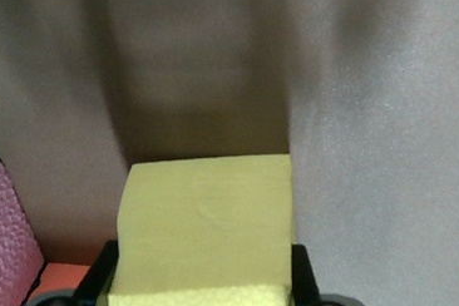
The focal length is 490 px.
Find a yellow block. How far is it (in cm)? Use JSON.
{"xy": [200, 296], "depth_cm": 12.6}
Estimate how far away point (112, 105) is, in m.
0.177
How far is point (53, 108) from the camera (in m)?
0.181
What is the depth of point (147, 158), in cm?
18.8
